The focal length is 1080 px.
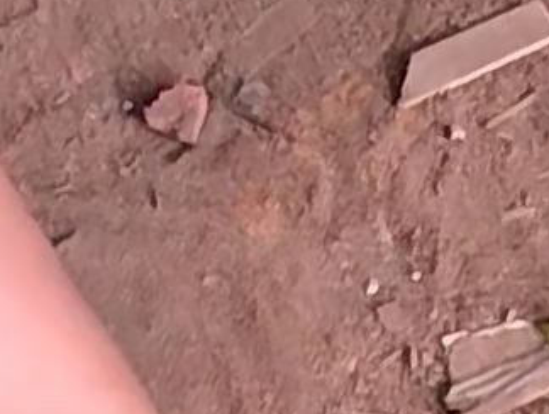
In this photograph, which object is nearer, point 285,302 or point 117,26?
point 285,302

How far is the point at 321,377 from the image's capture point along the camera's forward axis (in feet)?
2.20

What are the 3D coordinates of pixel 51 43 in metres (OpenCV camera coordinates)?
(-0.163, -0.120, 0.789)

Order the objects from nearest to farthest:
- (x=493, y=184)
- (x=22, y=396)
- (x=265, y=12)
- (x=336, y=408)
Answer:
(x=22, y=396), (x=336, y=408), (x=493, y=184), (x=265, y=12)

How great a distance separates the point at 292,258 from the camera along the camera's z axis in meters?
0.71

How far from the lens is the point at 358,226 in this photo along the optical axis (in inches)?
28.26

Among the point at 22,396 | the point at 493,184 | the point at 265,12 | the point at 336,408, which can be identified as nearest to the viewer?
the point at 22,396

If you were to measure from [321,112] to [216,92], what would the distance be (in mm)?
78

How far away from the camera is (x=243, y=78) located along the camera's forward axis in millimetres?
780

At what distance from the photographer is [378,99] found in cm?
75.5

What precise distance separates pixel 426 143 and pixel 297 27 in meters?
0.14

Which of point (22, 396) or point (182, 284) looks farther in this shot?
point (182, 284)

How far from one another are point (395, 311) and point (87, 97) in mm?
265

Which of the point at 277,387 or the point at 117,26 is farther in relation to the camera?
the point at 117,26

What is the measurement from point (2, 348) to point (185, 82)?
0.47 metres

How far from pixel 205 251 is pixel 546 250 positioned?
224 millimetres

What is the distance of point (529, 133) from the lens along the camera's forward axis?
748 mm

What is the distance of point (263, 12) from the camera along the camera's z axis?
808mm

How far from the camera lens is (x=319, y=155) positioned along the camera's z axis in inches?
28.87

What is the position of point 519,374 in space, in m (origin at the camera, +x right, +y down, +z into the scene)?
(0.151, 0.102, 0.675)

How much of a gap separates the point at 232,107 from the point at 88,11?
0.449 ft

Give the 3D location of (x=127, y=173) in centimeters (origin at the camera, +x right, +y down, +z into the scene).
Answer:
(-9.9, -2.3, 73.9)

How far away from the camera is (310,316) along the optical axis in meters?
0.69
